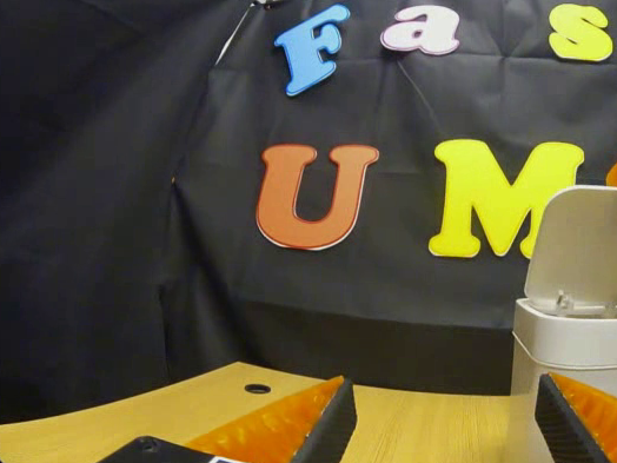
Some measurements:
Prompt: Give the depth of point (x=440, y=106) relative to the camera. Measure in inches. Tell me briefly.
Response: I'd estimate 34.3 inches.

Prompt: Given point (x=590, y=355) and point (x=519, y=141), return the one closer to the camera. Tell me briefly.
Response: Pretty sure it's point (x=590, y=355).

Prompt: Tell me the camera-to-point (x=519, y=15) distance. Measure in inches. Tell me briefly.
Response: It's roughly 32.0 inches from the lens.

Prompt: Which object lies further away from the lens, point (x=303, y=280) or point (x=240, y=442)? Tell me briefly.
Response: It would be point (x=303, y=280).

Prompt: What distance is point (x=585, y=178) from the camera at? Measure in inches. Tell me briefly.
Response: 26.6 inches from the camera.

